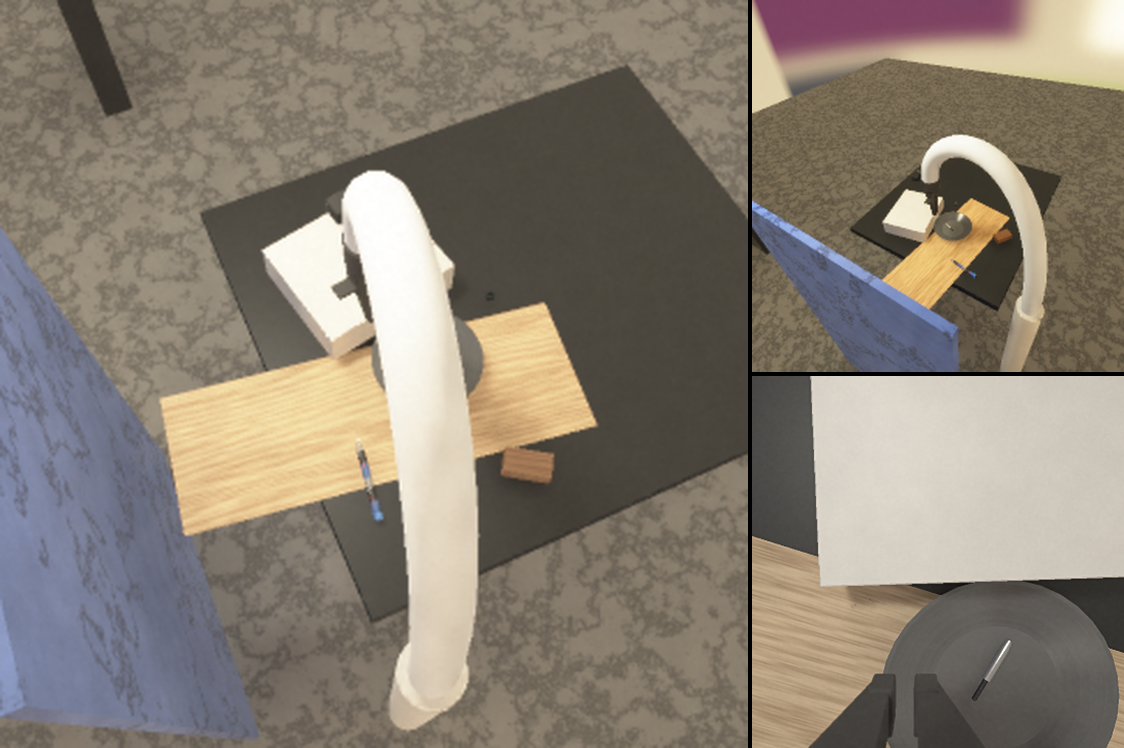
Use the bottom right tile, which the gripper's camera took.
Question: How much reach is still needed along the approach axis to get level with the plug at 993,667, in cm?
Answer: around 13.0cm

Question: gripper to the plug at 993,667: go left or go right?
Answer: right

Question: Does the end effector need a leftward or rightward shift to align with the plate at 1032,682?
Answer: right

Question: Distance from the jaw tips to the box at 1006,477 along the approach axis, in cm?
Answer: around 7.1cm

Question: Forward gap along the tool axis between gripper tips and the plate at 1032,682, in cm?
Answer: around 13.7cm

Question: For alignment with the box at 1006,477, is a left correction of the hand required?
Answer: no

